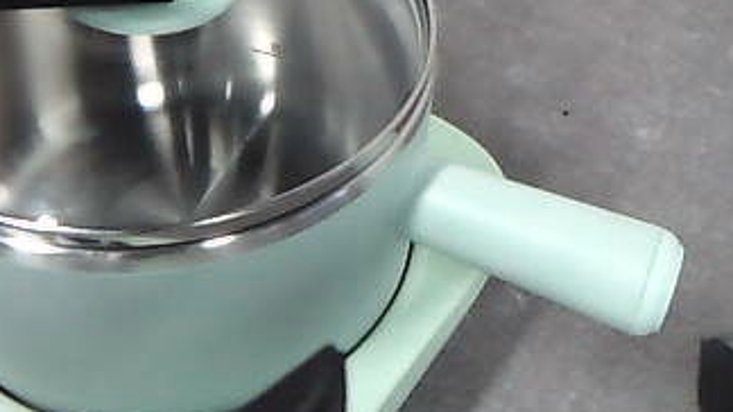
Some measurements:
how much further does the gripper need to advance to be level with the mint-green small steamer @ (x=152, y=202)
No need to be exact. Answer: Around 12 centimetres forward.
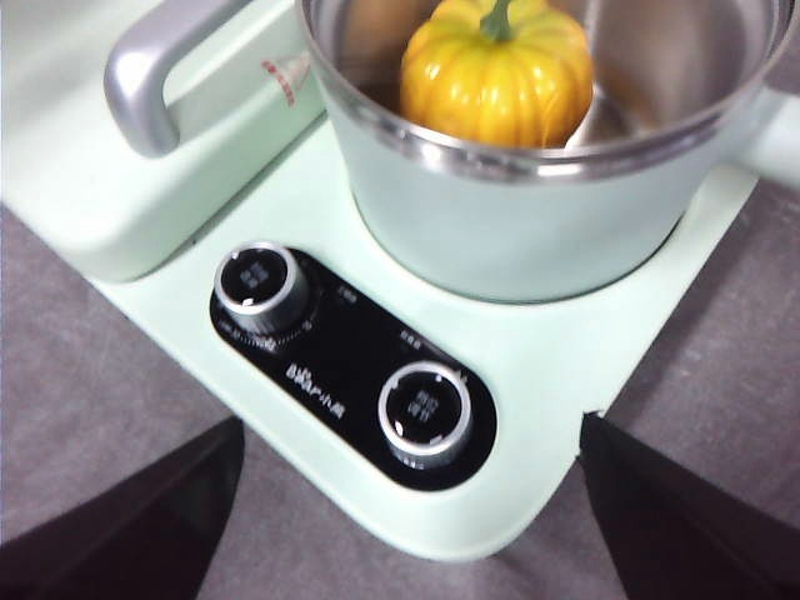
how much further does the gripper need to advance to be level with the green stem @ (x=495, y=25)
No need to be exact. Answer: Around 14 centimetres forward.
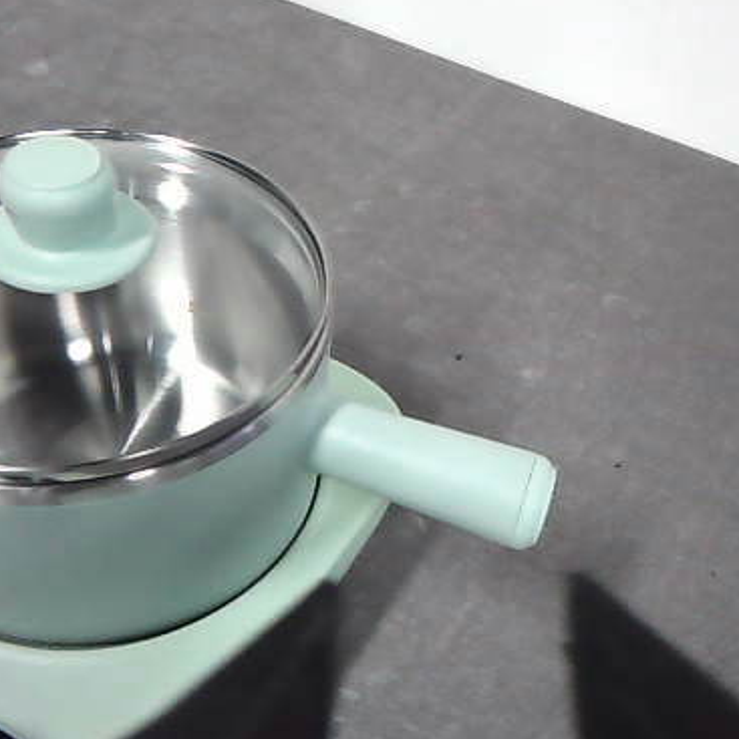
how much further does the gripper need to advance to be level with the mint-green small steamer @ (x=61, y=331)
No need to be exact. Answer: Around 17 centimetres forward.
